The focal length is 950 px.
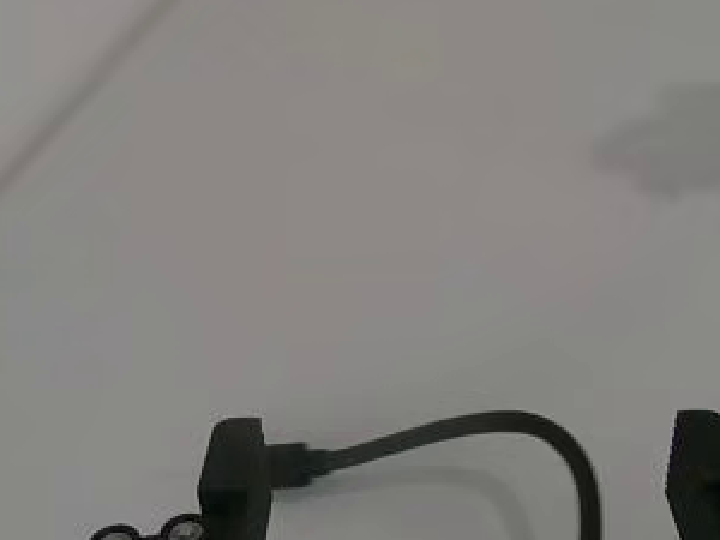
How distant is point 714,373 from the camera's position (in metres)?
0.284

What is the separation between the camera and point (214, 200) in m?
0.405

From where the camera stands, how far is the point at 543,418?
11.40 inches

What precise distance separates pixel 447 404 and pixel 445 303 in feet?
0.138

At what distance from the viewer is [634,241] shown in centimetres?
32.5

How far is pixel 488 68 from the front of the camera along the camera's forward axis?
41.0 centimetres

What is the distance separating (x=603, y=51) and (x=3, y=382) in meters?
0.274

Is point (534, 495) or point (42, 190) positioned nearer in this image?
point (534, 495)

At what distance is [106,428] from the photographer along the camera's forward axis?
0.343 m

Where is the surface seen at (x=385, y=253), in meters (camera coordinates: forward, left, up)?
(0.357, -0.010, 0.006)

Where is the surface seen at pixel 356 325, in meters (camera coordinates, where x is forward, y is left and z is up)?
(0.339, 0.001, -0.020)

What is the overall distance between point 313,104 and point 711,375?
221mm

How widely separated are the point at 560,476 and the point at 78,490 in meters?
0.166

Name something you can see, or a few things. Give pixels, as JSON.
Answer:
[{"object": "thin black data cable", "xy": [488, 418]}]

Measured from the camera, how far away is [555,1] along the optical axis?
42.6cm

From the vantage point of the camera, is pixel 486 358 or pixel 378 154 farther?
pixel 378 154

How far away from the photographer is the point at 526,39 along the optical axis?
414mm

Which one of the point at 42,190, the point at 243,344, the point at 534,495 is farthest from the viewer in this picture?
the point at 42,190
